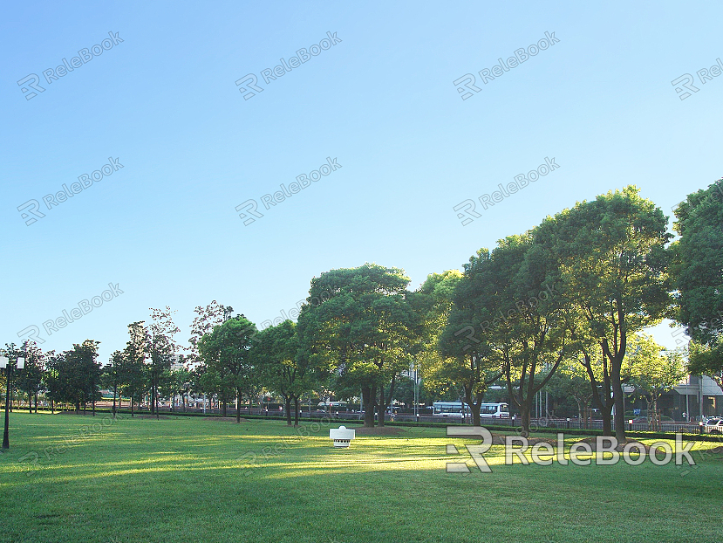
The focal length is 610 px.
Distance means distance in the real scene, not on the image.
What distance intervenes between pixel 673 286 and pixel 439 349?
15901mm

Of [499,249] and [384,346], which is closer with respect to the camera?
[499,249]

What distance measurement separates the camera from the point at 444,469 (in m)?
18.4

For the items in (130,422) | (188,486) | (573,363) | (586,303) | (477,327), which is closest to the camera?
(188,486)

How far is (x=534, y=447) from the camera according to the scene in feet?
96.8

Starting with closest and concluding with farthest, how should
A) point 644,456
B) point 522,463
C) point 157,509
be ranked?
point 157,509, point 522,463, point 644,456

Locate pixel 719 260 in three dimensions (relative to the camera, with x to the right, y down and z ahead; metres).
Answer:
(16.16, -0.49, 27.59)

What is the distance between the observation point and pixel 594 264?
31528 millimetres

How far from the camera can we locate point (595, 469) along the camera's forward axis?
19.5 m

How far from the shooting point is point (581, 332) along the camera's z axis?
34510 millimetres

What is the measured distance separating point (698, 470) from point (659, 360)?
3008 cm

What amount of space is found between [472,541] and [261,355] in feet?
180

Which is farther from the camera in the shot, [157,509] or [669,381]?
[669,381]

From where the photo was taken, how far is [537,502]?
1244 cm

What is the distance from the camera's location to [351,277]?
53.5m

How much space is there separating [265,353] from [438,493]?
50542 mm

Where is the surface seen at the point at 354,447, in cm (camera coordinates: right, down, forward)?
(-34, 856, 2980)

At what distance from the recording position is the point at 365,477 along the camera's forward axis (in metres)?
16.1

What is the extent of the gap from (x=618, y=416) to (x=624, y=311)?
236 inches

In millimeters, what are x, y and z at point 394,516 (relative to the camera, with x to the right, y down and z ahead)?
(586, 4333, 10833)

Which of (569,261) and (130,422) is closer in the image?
(569,261)

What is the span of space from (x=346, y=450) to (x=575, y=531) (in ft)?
59.8

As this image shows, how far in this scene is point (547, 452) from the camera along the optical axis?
26.4m
